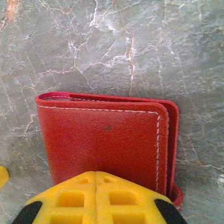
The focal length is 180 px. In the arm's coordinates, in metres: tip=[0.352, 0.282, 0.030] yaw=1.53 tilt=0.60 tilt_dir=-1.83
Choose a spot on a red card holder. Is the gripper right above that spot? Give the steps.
Red card holder: pixel (104, 140)
Going straight down, the gripper lands at: (112, 163)
Error right in the picture ~ 0.002 m
Error up in the picture ~ 0.022 m
Picture right, in the arm's axes = (cos(yaw), sin(yaw)) = (cos(1.53), sin(1.53)) = (0.041, 0.999)
Picture up, in the arm's axes = (-sin(yaw), cos(yaw)) = (-0.999, 0.041)
Move = error right * picture right + error up * picture up = 0.002 * (0.041, 0.999) + 0.022 * (-0.999, 0.041) = (-0.022, 0.003) m
Target = tip + move = (0.352, 0.282) + (-0.022, 0.003) = (0.330, 0.285) m
Length of the move = sqrt((-0.022)**2 + 0.003**2) = 0.022 m
Lined up (within 0.02 m)? 0.022 >= 0.02, so no
